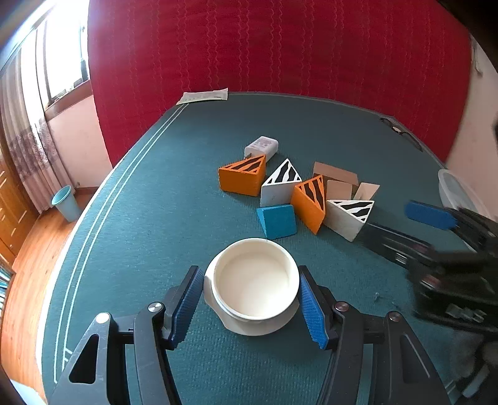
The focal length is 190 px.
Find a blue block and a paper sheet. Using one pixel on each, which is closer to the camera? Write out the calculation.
Blue block: at (277, 219), depth: about 16.7 cm
Paper sheet: at (202, 95), depth: about 46.2 cm
Compare the depths: 16.7 < 46.2
Closer: blue block
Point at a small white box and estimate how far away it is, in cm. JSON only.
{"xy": [260, 146], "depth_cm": 23.0}
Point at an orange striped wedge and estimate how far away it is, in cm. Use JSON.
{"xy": [242, 179], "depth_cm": 18.9}
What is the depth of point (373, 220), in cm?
18.4
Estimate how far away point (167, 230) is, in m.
0.173
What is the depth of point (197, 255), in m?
0.157
